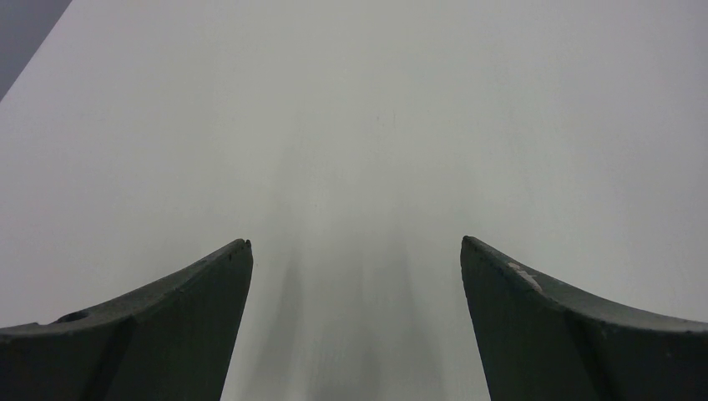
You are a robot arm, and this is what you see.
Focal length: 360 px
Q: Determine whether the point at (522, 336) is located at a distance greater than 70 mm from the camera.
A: Yes.
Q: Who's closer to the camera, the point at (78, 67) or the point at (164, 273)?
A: The point at (164, 273).
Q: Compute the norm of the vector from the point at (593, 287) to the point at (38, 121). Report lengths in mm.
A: 380 mm.
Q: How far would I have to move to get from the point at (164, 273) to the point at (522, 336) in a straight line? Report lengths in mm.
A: 191 mm.
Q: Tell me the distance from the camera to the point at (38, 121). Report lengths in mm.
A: 257 mm.
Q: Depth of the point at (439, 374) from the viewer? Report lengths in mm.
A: 182 mm.
